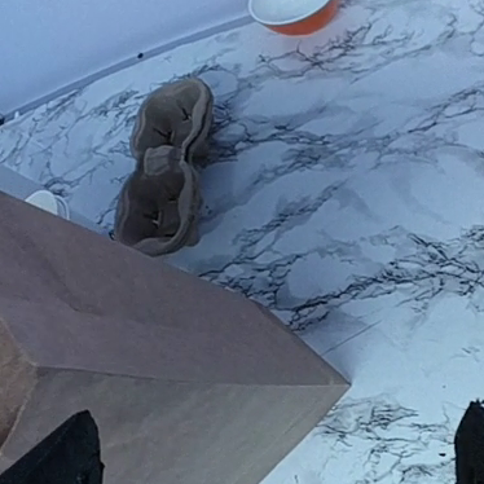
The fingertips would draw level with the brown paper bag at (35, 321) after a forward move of 3.7 centimeters.
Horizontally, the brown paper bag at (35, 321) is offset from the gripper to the left.
